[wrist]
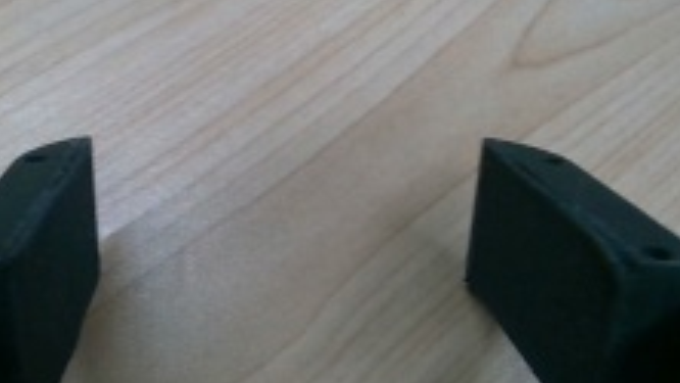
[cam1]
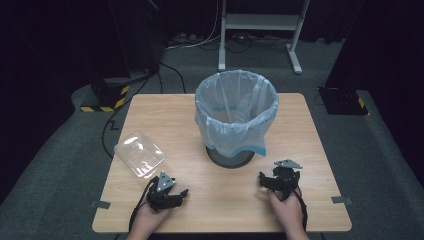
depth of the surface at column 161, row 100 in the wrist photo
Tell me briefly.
The surface at column 161, row 100 in the wrist photo sits about 118 millimetres away.
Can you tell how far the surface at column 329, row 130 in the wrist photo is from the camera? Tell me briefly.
Somewhere near 121 millimetres.
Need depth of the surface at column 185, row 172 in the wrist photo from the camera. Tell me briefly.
The surface at column 185, row 172 in the wrist photo sits about 112 millimetres away.
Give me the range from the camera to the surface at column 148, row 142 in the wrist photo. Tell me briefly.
Somewhere near 114 millimetres.
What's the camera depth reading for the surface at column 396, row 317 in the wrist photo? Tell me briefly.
About 110 millimetres.
